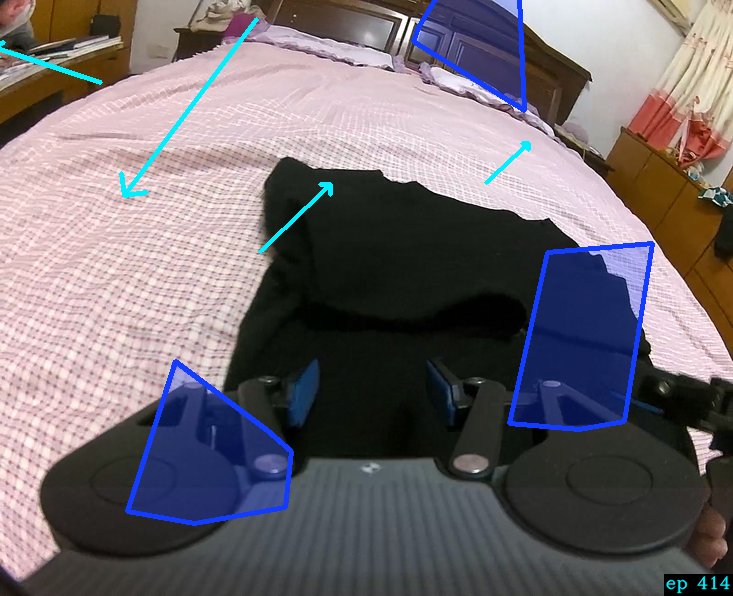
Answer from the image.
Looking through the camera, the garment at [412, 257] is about 289 millimetres away.
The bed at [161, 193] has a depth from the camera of 277 millimetres.
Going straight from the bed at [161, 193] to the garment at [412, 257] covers 246 millimetres.
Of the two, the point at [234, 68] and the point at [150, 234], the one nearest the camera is the point at [150, 234].
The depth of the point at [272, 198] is 284 millimetres.
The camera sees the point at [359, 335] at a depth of 217 millimetres.
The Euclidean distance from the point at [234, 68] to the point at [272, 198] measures 680 millimetres.
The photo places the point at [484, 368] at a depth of 229 millimetres.
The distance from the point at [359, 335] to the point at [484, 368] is 92 millimetres.
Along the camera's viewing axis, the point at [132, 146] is 287 millimetres out.
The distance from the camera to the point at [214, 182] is 308 millimetres.
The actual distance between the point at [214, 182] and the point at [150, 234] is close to 100 millimetres.
